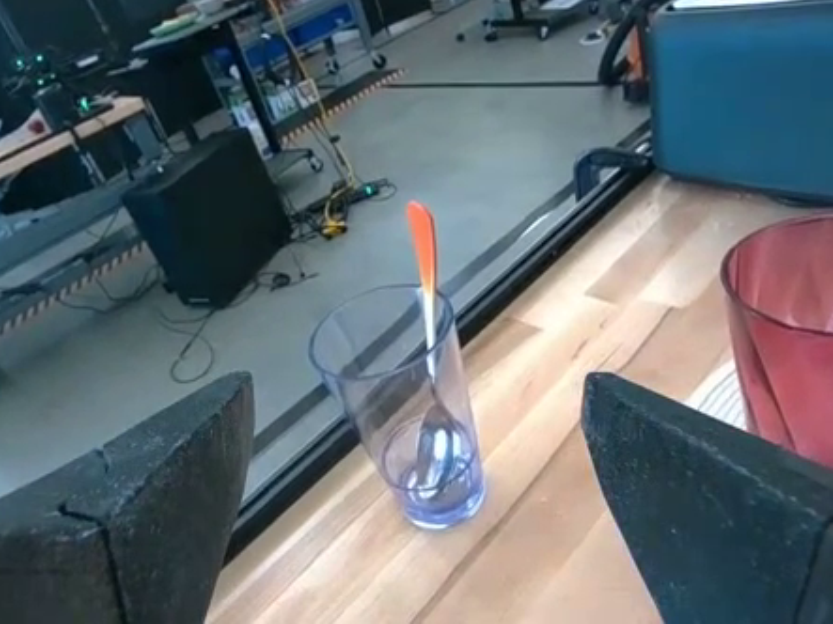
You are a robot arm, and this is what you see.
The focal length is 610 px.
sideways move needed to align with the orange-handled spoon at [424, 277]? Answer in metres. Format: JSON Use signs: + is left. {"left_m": -0.024}
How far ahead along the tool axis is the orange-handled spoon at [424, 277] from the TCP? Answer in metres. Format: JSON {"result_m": 0.243}
